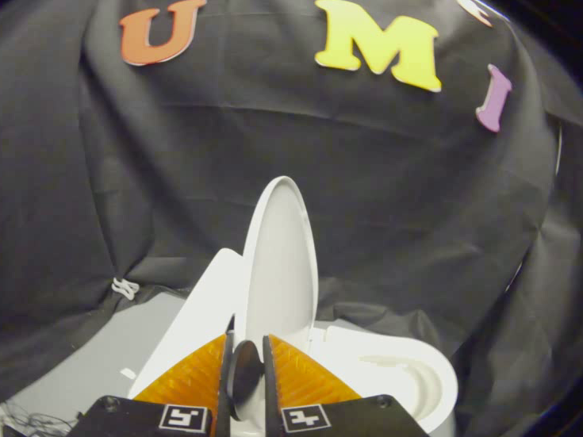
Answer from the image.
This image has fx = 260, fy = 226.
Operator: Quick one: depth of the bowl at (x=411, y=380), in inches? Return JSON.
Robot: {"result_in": 19.8}
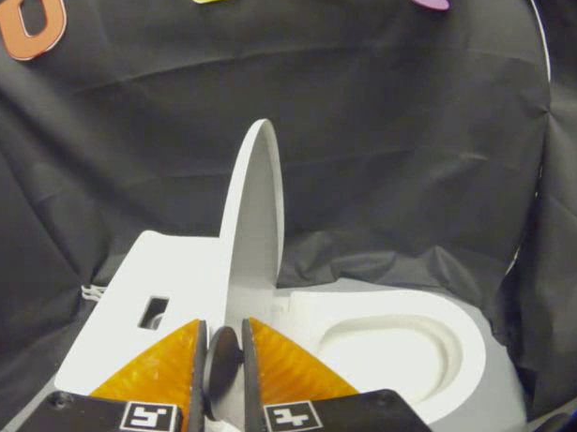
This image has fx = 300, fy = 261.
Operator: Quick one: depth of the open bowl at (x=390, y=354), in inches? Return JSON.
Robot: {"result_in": 21.8}
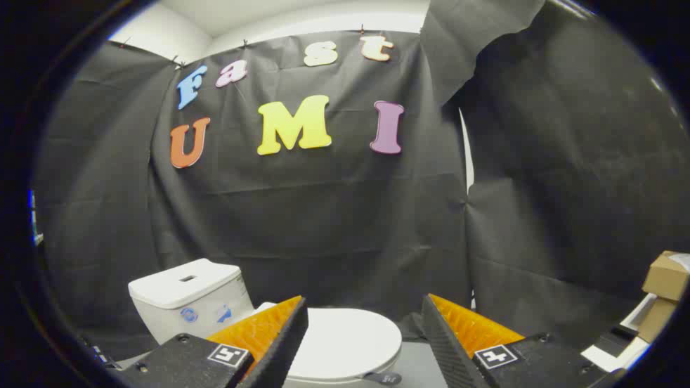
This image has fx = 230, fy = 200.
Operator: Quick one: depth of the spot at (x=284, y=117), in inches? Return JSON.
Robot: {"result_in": 44.3}
